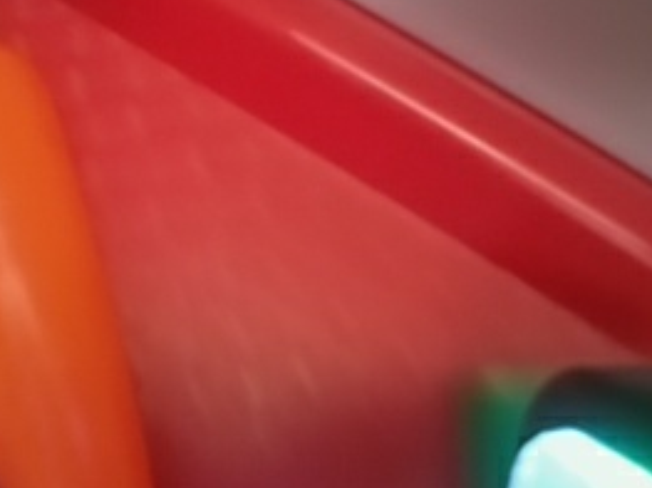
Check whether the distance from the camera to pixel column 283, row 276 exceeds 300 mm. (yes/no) No.
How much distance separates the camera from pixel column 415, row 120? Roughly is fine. 122 mm.
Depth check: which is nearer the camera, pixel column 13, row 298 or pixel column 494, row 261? Pixel column 13, row 298.
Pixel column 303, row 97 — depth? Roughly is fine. 125 mm.
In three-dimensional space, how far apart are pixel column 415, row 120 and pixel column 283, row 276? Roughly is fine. 30 mm.
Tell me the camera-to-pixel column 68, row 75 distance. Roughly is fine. 126 mm.
